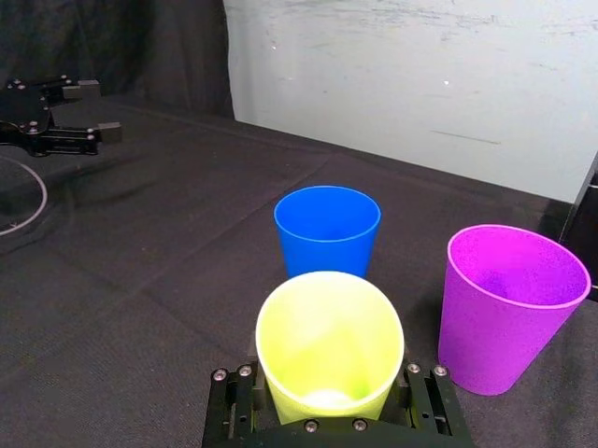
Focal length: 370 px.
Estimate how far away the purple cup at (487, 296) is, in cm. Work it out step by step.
Physical span: about 6.0 cm
Edge pixels: (446, 262), (545, 344)
Span in the image = sqrt((545 - 446)^2 + (344 - 262)^2) = 129 px
Distance = focal length * physical span / span in the image = 370 * 6.0 / 129 = 17.2 cm
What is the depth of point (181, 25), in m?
0.801
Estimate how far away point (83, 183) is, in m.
0.441
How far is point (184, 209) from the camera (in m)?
0.385
